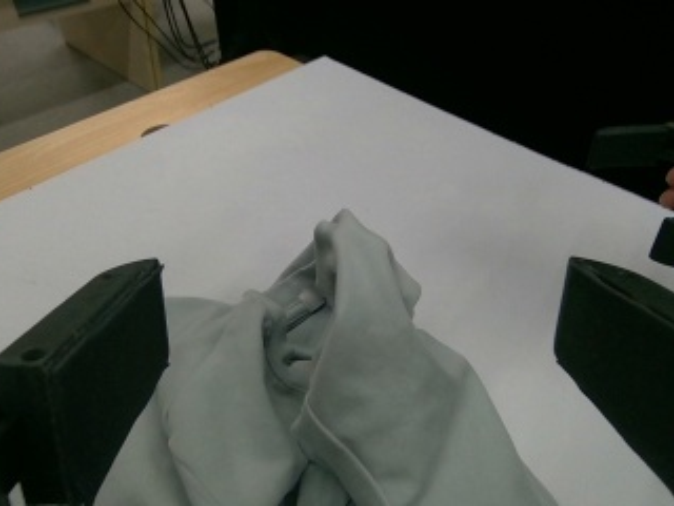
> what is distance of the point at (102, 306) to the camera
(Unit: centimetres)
7.1 cm
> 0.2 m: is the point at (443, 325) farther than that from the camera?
yep
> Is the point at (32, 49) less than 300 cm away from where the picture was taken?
yep
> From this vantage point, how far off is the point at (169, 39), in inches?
65.6 in
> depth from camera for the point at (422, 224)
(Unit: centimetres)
40.0 cm
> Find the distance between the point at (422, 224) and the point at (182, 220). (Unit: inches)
8.0 in
